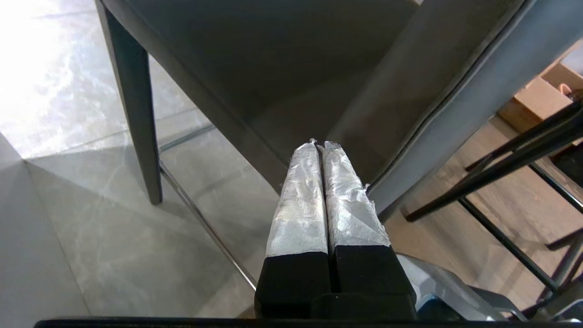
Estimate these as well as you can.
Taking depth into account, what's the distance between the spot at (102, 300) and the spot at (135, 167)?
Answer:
About 347 millimeters
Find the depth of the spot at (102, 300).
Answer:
About 612 millimeters
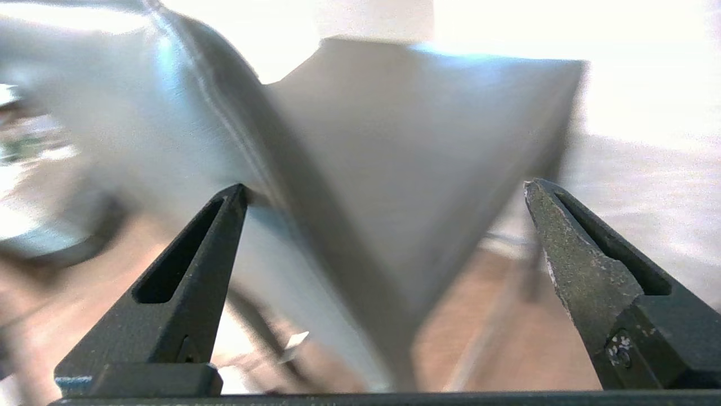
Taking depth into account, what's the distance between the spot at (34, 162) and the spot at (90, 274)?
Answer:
About 390 millimeters
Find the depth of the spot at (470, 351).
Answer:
About 769 millimeters
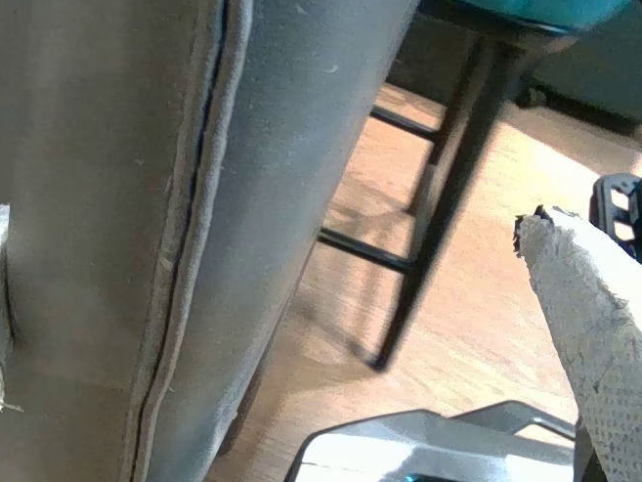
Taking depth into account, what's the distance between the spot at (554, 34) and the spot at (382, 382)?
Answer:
About 592 millimeters
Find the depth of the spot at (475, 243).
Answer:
About 1377 millimeters
